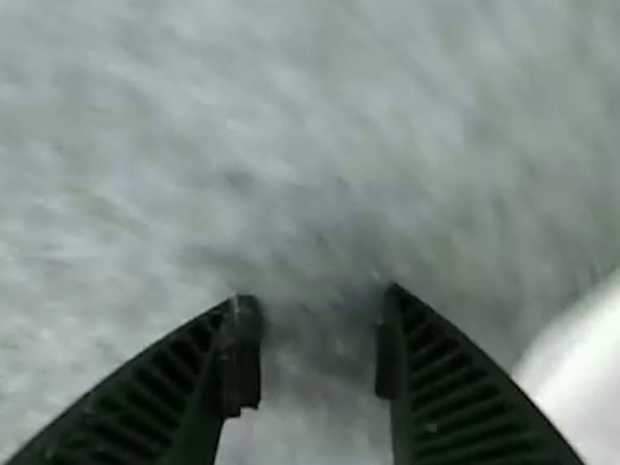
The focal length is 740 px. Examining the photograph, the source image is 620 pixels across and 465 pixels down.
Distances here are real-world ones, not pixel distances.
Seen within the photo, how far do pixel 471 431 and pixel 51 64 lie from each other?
89mm

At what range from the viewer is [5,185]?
5.17 inches

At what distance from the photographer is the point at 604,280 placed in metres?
0.14

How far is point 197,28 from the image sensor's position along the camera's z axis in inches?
4.91

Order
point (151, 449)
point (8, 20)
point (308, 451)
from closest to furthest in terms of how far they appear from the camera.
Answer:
point (151, 449) → point (8, 20) → point (308, 451)

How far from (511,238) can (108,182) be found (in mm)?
75

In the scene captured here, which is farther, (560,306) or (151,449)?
(560,306)

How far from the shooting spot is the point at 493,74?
130 millimetres

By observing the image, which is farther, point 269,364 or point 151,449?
point 269,364

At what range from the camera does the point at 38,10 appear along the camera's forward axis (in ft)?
0.40

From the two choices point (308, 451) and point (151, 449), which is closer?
point (151, 449)

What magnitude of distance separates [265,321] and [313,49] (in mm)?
53

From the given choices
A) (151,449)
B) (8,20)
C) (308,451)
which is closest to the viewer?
(151,449)

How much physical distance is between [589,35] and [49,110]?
94 millimetres

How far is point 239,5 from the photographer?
12.4 cm

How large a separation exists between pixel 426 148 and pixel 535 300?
0.124 ft

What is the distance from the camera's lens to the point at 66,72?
126mm

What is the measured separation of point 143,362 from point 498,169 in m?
0.07

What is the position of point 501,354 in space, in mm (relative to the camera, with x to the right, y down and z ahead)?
(38, 24, 150)

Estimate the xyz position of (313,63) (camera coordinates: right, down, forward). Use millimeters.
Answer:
(1, -29, 128)

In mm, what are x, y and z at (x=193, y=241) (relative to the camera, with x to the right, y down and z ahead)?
(-22, 2, 138)

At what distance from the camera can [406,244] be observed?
0.14m

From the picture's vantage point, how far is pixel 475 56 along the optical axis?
0.424 ft
